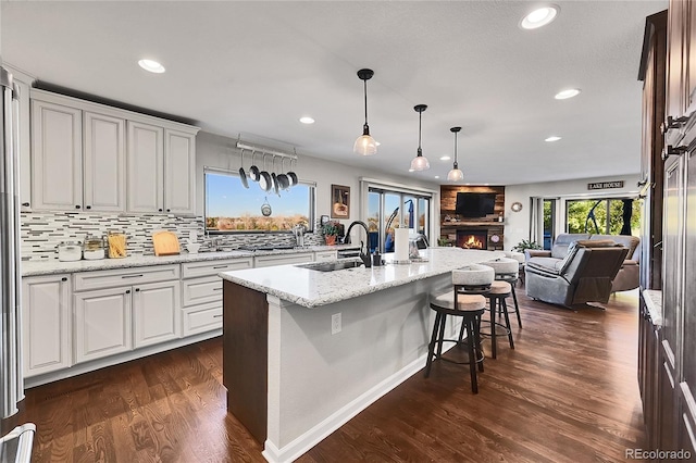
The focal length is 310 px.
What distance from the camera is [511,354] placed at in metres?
2.94

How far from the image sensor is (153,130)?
121 inches

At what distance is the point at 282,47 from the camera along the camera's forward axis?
1939 millimetres

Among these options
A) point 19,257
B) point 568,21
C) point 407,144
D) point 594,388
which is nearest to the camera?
point 19,257

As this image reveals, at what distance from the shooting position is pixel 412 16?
165 cm

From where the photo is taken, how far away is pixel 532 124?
3.41 metres

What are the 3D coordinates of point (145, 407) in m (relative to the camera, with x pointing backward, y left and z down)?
(-2.08, 1.37, 1.18)

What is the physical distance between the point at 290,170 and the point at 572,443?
4.26 meters

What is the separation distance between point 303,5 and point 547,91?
212 cm

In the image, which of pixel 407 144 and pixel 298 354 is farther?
pixel 407 144

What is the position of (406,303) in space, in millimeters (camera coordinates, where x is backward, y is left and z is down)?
(-2506, -471, 586)

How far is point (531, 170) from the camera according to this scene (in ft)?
20.4

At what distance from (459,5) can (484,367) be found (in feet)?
8.64

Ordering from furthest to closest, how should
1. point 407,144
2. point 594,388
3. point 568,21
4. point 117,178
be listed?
1. point 407,144
2. point 117,178
3. point 594,388
4. point 568,21

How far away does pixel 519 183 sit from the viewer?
817 centimetres

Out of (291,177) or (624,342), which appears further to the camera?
(291,177)

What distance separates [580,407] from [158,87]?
3.94 meters

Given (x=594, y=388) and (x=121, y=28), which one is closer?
(x=121, y=28)

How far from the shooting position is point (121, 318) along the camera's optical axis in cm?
267

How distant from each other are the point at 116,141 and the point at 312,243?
9.62 ft

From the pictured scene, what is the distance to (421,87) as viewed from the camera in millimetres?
2486

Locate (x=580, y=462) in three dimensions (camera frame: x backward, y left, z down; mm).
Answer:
(-1613, -1211, 1205)

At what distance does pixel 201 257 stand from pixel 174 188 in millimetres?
779
